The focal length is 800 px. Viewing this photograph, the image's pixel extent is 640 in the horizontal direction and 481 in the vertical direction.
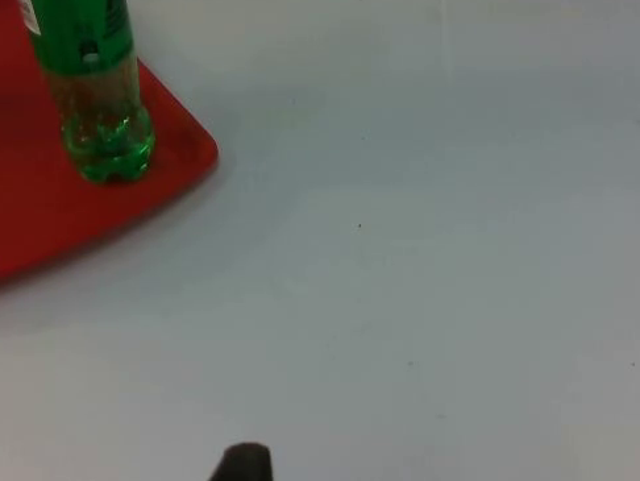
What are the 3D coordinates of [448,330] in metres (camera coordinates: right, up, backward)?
(0.075, -0.053, -0.471)

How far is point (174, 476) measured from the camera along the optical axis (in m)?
0.410

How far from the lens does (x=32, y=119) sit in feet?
1.994

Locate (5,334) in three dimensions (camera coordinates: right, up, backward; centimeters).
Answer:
(-18.6, -5.6, -47.4)

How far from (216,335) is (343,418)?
0.092 metres

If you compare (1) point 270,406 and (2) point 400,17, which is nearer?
(1) point 270,406

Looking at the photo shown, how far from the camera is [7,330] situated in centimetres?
47.5

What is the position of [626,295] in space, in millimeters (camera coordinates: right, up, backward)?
(183, -33, -486)

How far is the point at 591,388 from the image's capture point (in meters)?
0.443

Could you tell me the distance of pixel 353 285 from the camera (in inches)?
19.48

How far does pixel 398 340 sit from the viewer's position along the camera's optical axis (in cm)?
46.6

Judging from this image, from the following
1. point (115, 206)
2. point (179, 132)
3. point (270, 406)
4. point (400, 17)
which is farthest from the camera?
point (400, 17)

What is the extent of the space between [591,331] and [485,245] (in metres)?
0.086

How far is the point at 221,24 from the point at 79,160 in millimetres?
208

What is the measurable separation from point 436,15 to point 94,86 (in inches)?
12.75

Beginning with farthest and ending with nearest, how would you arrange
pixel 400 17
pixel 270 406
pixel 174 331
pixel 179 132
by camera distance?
pixel 400 17
pixel 179 132
pixel 174 331
pixel 270 406

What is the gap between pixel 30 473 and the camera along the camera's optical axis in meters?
0.412

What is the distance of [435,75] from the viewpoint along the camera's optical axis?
2.094 feet

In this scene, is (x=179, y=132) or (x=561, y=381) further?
(x=179, y=132)

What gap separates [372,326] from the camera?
0.474 m

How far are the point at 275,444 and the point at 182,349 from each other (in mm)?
84

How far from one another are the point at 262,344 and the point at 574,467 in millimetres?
181

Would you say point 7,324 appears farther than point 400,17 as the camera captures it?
No
